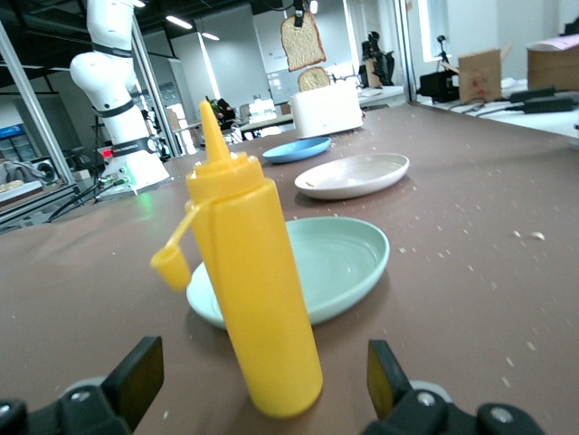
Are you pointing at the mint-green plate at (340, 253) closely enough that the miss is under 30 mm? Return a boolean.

false

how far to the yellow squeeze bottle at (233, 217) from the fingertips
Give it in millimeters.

63 mm

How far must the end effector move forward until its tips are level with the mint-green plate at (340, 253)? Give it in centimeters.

20.7 cm

